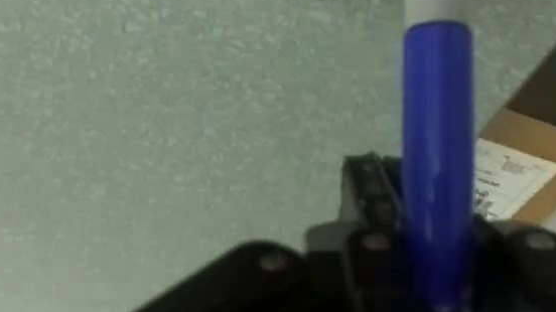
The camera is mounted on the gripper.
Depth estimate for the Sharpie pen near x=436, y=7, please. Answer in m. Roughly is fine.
Maybe 0.14 meters.
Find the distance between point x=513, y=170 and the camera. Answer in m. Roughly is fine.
0.61 meters, roughly.
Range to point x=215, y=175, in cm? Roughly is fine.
37 centimeters.
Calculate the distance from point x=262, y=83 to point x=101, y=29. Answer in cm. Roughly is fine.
I'd say 7 centimeters.
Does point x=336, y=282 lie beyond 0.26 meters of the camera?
no
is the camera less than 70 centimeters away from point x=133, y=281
yes
